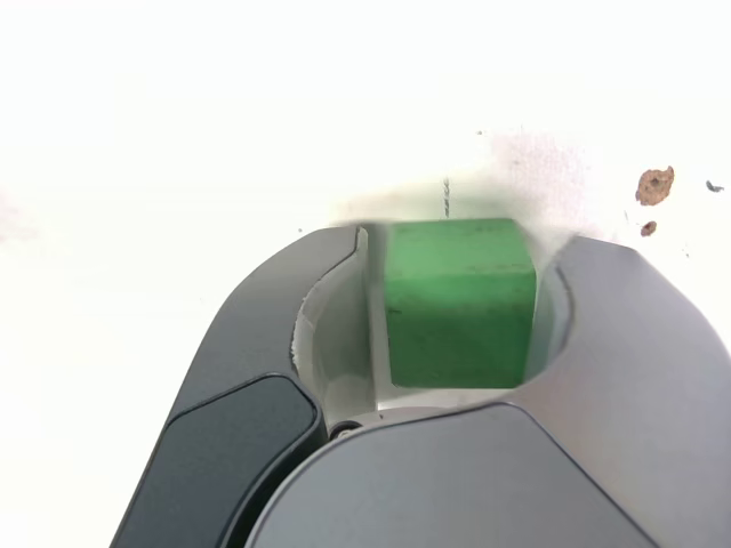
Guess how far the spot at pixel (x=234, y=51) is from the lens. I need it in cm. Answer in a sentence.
The estimated depth of the spot at pixel (x=234, y=51) from the camera is 13.4 centimetres.

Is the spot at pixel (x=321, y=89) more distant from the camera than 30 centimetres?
No.

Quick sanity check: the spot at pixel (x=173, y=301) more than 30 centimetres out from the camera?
No.

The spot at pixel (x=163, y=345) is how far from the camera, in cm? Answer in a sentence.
The spot at pixel (x=163, y=345) is at a depth of 19.3 centimetres.

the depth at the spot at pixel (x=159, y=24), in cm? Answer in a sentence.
The spot at pixel (x=159, y=24) sits 13.2 centimetres from the camera.

